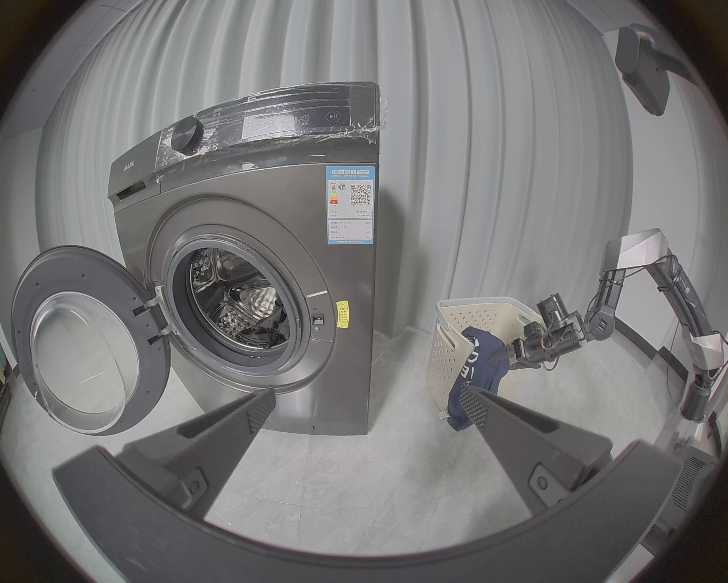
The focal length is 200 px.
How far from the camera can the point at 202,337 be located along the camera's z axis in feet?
1.29

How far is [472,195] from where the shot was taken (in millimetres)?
770

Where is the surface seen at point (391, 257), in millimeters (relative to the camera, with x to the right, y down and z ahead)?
(117, -146, 842)

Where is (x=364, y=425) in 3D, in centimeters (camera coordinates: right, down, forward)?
(0.0, 39.3, 50.5)

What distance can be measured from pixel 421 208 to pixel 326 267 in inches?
26.97

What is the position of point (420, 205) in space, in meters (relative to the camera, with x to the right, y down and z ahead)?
(0.248, -0.373, 0.807)

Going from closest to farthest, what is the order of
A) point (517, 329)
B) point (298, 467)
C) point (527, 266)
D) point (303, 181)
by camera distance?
point (303, 181) → point (298, 467) → point (517, 329) → point (527, 266)

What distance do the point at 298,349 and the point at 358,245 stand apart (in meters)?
0.24

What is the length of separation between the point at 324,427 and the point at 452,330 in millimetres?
469

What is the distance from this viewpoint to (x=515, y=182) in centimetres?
71.8

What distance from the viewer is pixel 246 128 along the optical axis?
7.72 inches

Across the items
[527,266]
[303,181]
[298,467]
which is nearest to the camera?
[303,181]

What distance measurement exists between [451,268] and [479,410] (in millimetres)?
864

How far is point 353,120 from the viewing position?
0.659ft

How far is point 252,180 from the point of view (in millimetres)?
234

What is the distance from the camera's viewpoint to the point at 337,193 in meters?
0.25

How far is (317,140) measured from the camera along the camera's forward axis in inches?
8.39

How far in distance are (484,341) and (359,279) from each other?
349mm

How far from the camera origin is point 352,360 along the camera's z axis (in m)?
0.38

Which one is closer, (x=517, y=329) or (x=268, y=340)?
(x=268, y=340)

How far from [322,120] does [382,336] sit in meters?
0.96

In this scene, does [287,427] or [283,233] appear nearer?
[283,233]

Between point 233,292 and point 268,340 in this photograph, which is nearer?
point 268,340
